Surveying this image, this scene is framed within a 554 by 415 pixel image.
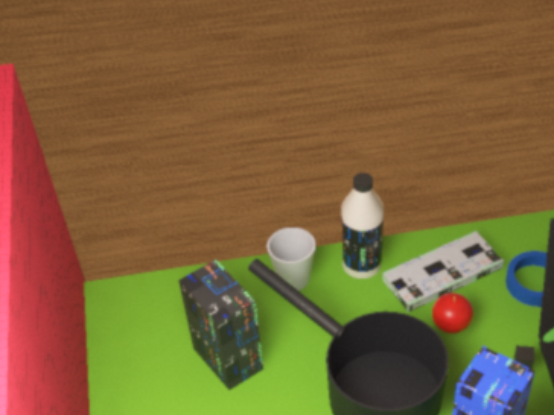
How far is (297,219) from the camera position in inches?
113.05

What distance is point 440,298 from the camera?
57.07 inches

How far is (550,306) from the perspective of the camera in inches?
55.09

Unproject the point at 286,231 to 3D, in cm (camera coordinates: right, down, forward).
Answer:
(1.6, 3.8, 153.2)

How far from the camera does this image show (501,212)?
9.335 feet

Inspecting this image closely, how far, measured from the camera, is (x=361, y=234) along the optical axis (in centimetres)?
148.1

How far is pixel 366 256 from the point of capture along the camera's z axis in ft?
4.972

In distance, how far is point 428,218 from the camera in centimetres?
284.5

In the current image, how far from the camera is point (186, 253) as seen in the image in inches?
110.37

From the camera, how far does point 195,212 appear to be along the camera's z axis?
9.572 ft
